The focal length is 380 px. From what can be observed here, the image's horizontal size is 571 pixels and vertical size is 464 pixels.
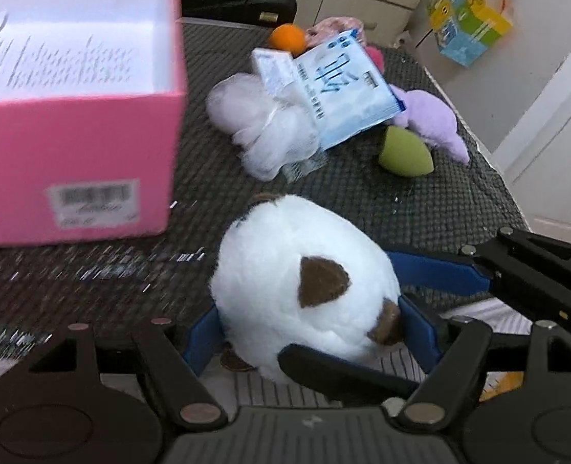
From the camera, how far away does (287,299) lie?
0.127 meters

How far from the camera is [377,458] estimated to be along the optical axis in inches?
1.92

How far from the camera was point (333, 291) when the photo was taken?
0.125 m

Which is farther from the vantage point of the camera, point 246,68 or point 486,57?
point 486,57

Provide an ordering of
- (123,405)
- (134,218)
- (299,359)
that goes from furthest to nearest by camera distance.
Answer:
(134,218)
(299,359)
(123,405)

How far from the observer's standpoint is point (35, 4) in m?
0.294

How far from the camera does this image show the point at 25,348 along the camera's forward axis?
167 mm

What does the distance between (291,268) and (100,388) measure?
0.078m

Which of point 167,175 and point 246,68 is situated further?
point 246,68

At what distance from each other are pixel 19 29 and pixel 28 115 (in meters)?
0.308

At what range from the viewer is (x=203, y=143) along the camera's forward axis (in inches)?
11.66

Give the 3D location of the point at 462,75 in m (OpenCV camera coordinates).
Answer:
(0.519, -0.459, 0.971)

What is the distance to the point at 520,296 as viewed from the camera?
141mm

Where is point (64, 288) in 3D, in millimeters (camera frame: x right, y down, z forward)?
(-131, 35, 196)

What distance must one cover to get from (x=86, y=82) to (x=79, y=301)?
20.8 centimetres

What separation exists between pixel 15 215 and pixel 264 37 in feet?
1.184

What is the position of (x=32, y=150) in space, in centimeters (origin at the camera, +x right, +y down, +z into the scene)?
(-11.8, -3.6, 14.6)

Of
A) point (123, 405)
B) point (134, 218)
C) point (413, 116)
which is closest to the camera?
point (123, 405)

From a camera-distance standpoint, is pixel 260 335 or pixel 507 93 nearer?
pixel 260 335

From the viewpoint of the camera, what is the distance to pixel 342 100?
32.9cm

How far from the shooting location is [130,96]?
0.470 feet

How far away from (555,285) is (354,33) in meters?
0.332

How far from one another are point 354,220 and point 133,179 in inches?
6.77
